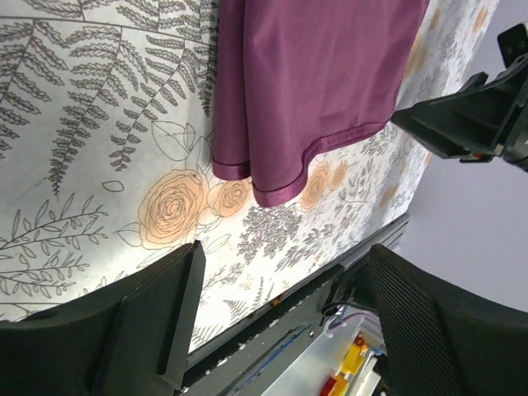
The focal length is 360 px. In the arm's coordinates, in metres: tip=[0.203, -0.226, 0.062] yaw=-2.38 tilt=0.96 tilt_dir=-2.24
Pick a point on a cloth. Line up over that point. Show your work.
Cloth: at (314, 54)
Spot straight below the gripper: (194, 196)
Gap right in the picture ≈ 0.093 m
Gap up in the picture ≈ 0.041 m
Picture right, in the arm's axes = (cos(yaw), sin(yaw)) = (cos(-2.38), sin(-2.38)) = (-0.724, -0.690)
Picture up, in the arm's axes = (-sin(yaw), cos(yaw)) = (0.690, -0.724)
Move = gap right × picture right + gap up × picture up = 0.093 × (-0.724, -0.690) + 0.041 × (0.690, -0.724) = (-0.039, -0.094) m
Goal = tip + move = (0.203, -0.226) + (-0.039, -0.094) = (0.164, -0.320) m
Length of the move = √((-0.039)² + (-0.094)²) = 0.102 m
Lined up to begin with (within 0.02 m)? 0.102 ≥ 0.02, so no
